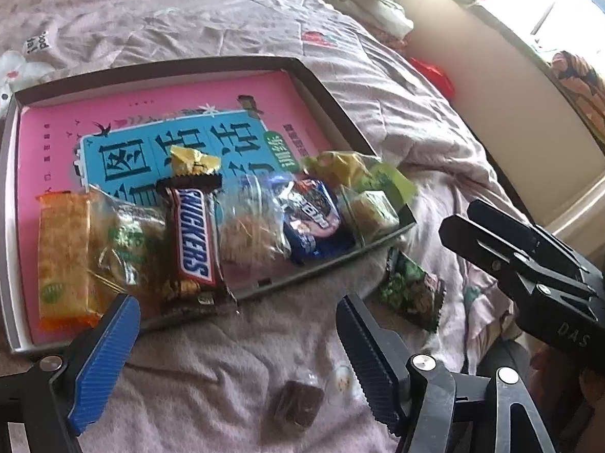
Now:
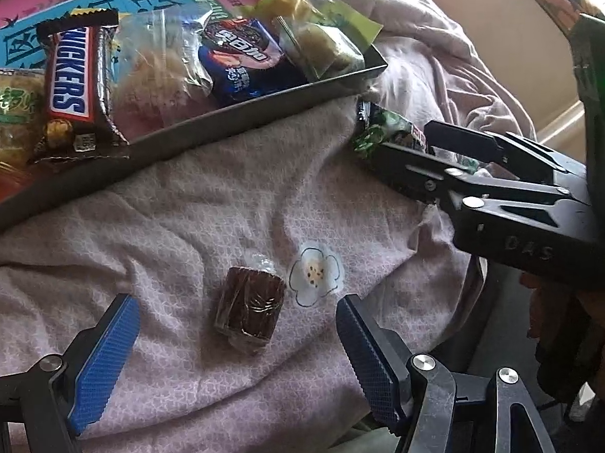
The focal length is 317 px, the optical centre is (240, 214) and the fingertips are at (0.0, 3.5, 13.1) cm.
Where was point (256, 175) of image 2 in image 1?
[310, 312]
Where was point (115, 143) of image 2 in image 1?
[227, 300]
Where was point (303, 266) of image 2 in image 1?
[336, 379]
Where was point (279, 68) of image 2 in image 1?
[337, 235]
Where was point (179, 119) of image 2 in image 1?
[264, 276]
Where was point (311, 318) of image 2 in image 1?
[338, 415]
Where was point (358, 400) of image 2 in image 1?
out of view
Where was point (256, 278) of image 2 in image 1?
[307, 389]
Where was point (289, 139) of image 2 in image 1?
[335, 286]
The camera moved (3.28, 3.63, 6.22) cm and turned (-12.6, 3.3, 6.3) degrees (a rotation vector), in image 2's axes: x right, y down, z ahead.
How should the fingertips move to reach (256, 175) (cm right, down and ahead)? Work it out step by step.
In image 1: (310, 312)
Lens distortion: too large to triangulate
Depth by eye ≈ 16.2 cm
Right of the camera = (x - centre x) × depth / focal length = (256 - 240) × 16.2 / 317 = 0.8 cm
Down from the camera = (y - centre y) × depth / focal length = (175 - 214) × 16.2 / 317 = -2.0 cm
Offset = (right, down, depth) - fingertips = (0.8, -2.0, 16.2) - (0.0, 3.5, 13.1) = (0.8, -5.5, 3.1) cm
Would closing now pinch that exact spot? no
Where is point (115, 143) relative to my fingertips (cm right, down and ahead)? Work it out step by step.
In image 1: (227, 300)
Lens distortion: too large to triangulate
Depth by eye ≈ 11.1 cm
Right of the camera ≈ -4.8 cm
Down from the camera ≈ -2.7 cm
Offset = (right, down, depth) - fingertips = (-4.8, -2.7, 11.1) - (0.0, 3.5, 13.1) = (-4.8, -6.2, -2.0) cm
Would closing now pinch that exact spot? no
